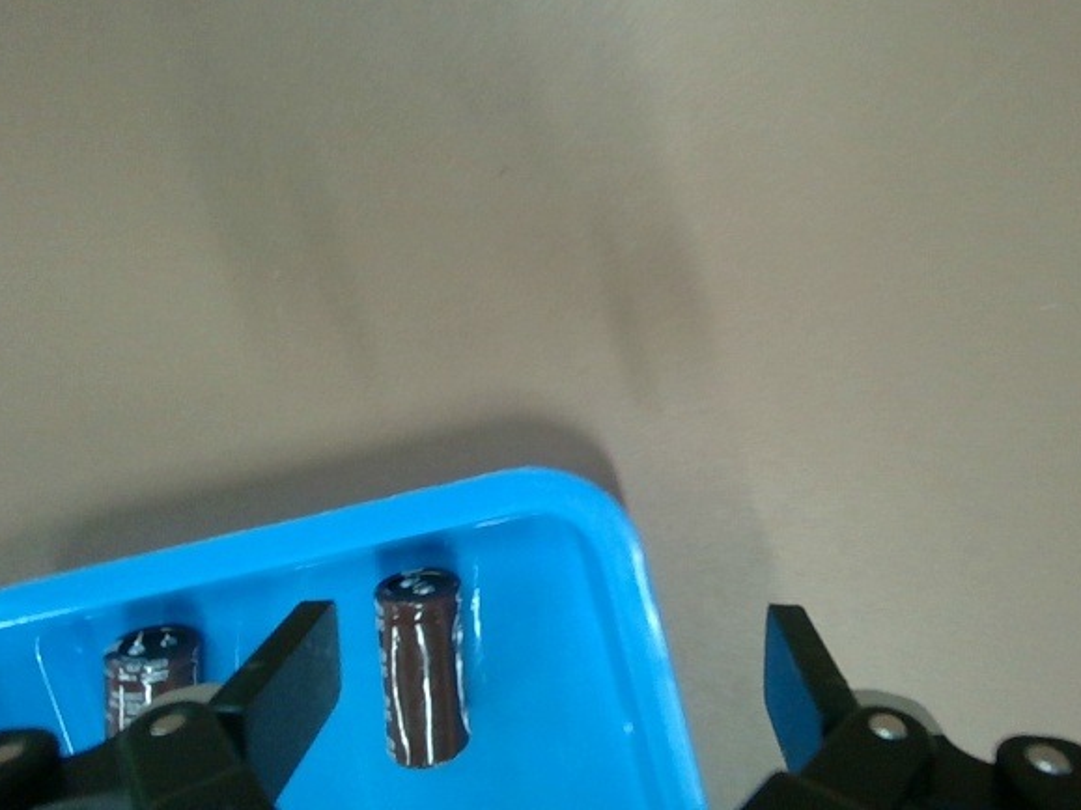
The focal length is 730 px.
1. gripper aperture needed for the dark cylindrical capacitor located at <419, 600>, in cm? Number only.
2.5
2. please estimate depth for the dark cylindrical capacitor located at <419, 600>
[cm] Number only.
23.4
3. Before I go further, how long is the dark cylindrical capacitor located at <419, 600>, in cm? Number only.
6.2
